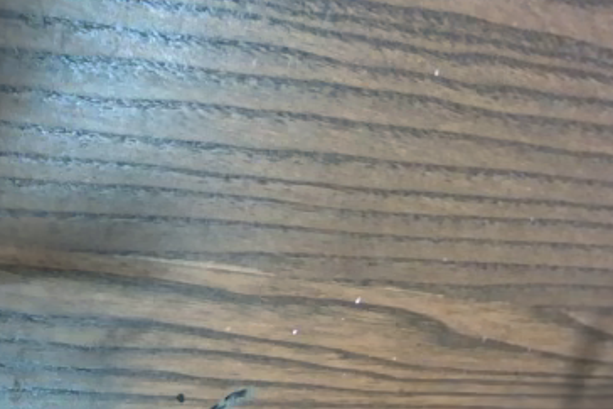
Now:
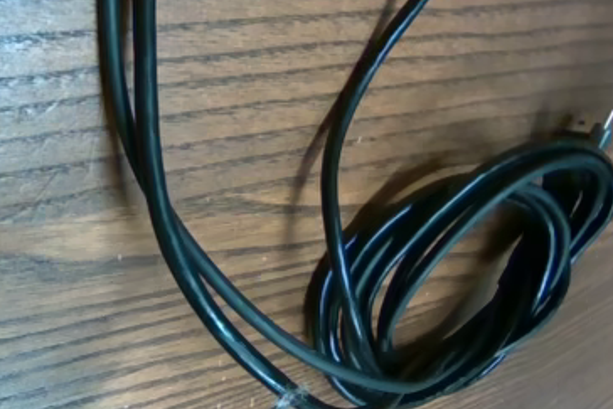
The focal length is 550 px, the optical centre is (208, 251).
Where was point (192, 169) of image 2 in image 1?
[550, 285]
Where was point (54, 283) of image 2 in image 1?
[443, 346]
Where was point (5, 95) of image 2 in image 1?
[479, 208]
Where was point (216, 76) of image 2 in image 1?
[592, 221]
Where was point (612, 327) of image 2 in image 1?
out of view
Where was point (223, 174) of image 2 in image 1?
[565, 293]
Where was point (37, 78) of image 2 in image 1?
[500, 201]
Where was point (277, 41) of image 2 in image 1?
out of view
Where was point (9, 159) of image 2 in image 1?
[461, 252]
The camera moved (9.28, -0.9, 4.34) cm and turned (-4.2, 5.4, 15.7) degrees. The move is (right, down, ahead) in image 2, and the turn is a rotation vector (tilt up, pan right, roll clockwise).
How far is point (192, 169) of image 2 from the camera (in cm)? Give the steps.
In image 1: (550, 285)
Lens distortion: small
With the camera's turn undone = (550, 285) rotated by (4.2, -5.4, -15.7) degrees = (475, 162)
Disparity in x = 475 − 192 = 283 px
Pixels from centre = 475 − 208 = 267 px
Depth = (focal length × move right − pixels from centre × move ahead) ÷ disparity = (550 × 9.28 − 267 × 4.34) ÷ 283 = (5104 − 1158.78) ÷ 283 = 3945.22 ÷ 283 = 13.9 cm
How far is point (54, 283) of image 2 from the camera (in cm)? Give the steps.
In image 1: (443, 346)
Lens distortion: small
With the camera's turn undone = (443, 346) rotated by (4.2, -5.4, -15.7) degrees = (394, 246)
Disparity in x = 394 − 54 = 340 px
Pixels from centre = 394 − 208 = 186 px
Depth = (focal length × move right − pixels from centre × move ahead) ÷ disparity = (550 × 9.28 − 186 × 4.34) ÷ 340 = (5104 − 807.24) ÷ 340 = 4296.76 ÷ 340 = 12.6 cm
